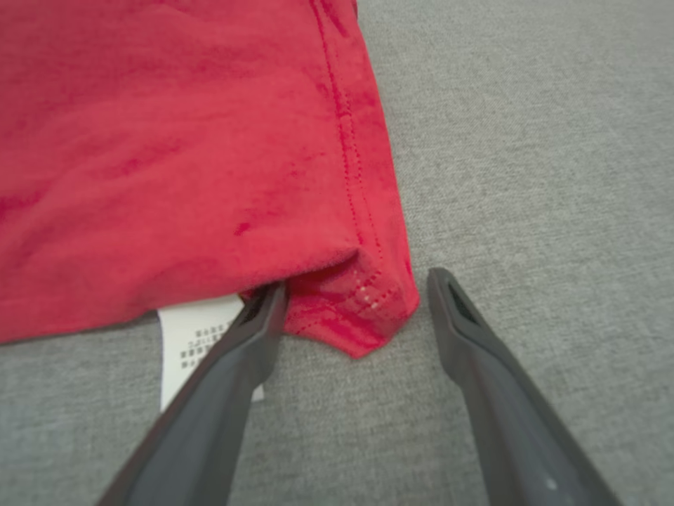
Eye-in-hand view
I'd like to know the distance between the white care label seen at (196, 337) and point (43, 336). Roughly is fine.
roughly 0.05 m
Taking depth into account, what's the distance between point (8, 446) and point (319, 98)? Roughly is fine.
roughly 0.14 m
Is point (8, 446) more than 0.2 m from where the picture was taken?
no
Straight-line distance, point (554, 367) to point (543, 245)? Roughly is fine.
roughly 0.04 m
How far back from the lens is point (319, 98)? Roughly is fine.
roughly 0.13 m
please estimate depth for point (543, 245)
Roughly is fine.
roughly 0.11 m
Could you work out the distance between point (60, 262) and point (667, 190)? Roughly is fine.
roughly 0.20 m
